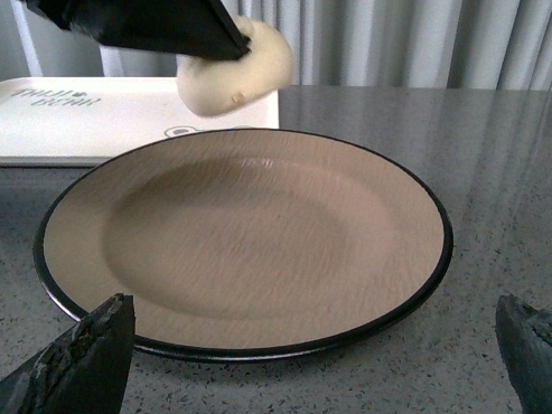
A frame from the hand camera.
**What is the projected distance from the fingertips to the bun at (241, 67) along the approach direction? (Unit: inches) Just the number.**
6.9

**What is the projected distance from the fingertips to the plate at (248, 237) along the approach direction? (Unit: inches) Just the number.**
6.3

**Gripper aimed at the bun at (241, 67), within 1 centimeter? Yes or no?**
No

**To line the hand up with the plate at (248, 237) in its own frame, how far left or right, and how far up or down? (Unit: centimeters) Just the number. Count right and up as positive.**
(-2.2, -8.9)

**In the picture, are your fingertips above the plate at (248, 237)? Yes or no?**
No

